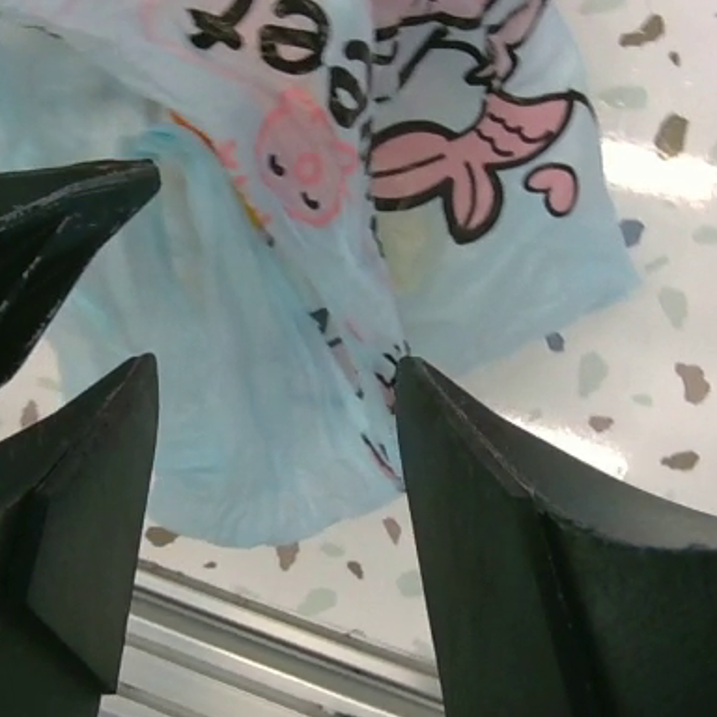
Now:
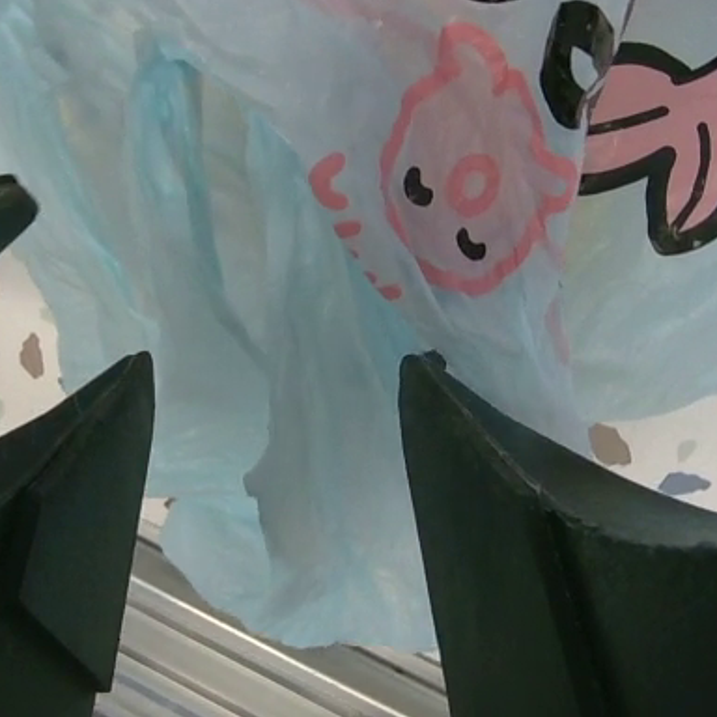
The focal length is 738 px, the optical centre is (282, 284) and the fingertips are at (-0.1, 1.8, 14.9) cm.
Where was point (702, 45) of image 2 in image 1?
[461, 119]
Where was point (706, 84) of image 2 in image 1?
[466, 140]
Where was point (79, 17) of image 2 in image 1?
[71, 149]
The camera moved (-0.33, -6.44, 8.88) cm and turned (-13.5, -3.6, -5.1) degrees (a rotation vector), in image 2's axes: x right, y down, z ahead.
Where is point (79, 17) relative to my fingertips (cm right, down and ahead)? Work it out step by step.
Same point in image 1: (71, 149)
Lens distortion: small
Corrected for the turn = (71, 149) rotated by (13.5, 3.6, 5.1) degrees = (128, -56)
Parallax in y = -56 - 17 = -73 px
Pixels from centre = -56 - 284 = -340 px
Depth = (focal length * move down - pixels from centre * move ahead) / parallax = (738 * (-6.44) - (-340) * 8.88) / (-73) = (-4752.72 - (-3019.2)) / (-73) = -1733.52 / (-73) = 23.7 cm
Right of the camera = (x - centre x) * depth / focal length = (79 - 282) * 23.7 / 738 = -6.5 cm
Down from the camera = (y - centre y) * depth / focal length = (17 - 284) * 23.7 / 738 = -8.6 cm
From the fingertips = (right, down, depth) - fingertips = (-6.5, -8.6, 23.7) - (-0.1, 1.8, 14.9) = (-6.4, -10.4, 8.8) cm
Is that point where the fingertips would close? no
